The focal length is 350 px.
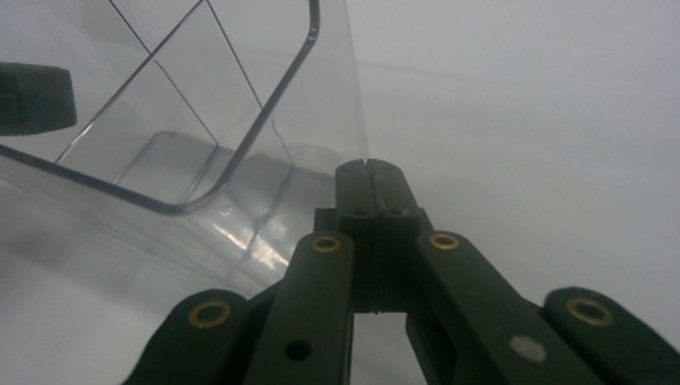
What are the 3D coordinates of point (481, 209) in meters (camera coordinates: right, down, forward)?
(0.056, 0.007, 0.136)

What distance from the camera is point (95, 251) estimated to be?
0.158m

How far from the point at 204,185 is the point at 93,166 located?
0.210 feet

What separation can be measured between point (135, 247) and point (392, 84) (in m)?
0.145

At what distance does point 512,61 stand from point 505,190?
74mm

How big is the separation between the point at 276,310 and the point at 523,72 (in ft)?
0.549

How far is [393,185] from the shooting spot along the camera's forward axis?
9.7 centimetres

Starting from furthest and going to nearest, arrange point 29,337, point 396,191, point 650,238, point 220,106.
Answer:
point 220,106
point 29,337
point 650,238
point 396,191

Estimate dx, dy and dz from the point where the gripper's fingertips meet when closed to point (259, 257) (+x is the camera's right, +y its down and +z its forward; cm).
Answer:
(-4.1, 1.9, 2.5)

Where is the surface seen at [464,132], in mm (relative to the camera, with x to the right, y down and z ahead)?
(56, -27, 156)

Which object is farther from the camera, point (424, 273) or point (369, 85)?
point (369, 85)

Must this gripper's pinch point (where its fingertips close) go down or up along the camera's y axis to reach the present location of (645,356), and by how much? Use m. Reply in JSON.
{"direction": "down", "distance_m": 0.016}

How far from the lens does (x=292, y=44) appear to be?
21.0cm

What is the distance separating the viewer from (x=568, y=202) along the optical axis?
0.433 ft

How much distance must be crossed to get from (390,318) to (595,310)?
74 mm

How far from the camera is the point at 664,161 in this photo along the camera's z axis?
0.134 m

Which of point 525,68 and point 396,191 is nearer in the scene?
point 396,191

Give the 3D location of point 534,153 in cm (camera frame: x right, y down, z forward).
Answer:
(8.2, -1.6, 14.5)

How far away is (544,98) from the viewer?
0.158m

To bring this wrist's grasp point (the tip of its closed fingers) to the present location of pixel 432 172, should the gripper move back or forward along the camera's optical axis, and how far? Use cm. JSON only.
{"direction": "forward", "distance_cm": 3.6}

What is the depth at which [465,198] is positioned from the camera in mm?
140

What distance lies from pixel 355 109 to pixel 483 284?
128mm

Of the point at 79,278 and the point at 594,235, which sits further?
the point at 79,278

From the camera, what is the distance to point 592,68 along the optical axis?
6.37 inches

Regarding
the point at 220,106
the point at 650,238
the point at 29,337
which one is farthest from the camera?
the point at 220,106

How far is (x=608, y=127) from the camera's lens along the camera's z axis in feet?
0.476

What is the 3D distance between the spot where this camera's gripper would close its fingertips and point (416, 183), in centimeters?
4.3
